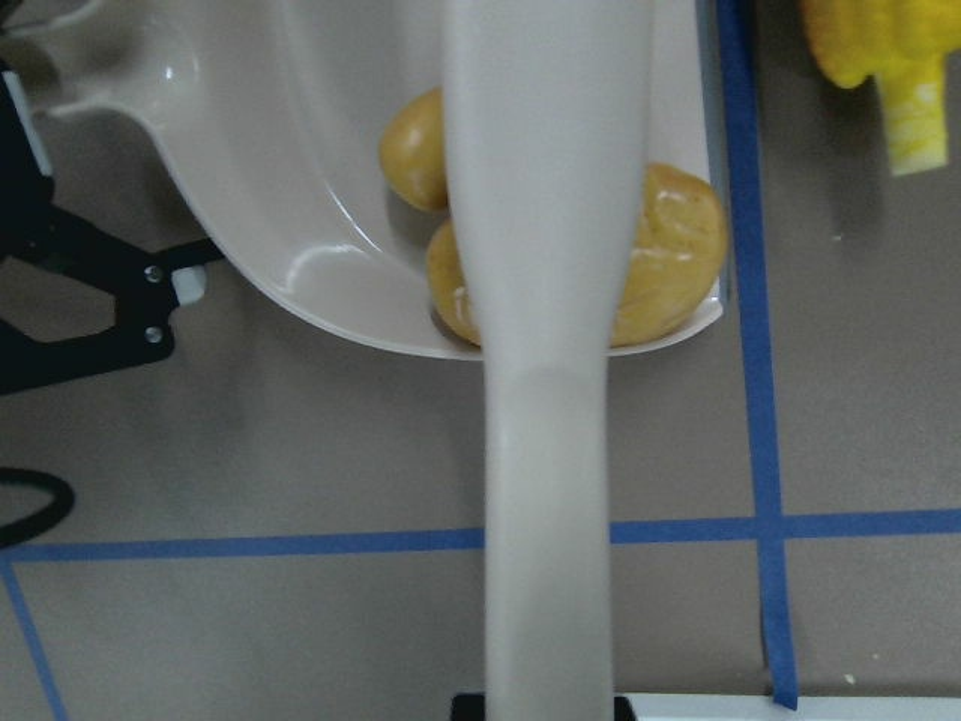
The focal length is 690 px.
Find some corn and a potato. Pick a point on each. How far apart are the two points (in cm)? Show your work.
Corn: at (895, 41), depth ~ 18.6 cm
Potato: at (412, 141), depth ~ 21.9 cm
Gap across the image ~ 13.5 cm
Depth gap = 21.9 - 18.6 = 3.3 cm
Total distance = sqrt(gap across the image**2 + depth gap**2) = sqrt(13.5**2 + 3.3**2) = 13.9 cm
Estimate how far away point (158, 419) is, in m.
0.322
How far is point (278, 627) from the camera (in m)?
0.341
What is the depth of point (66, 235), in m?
0.202
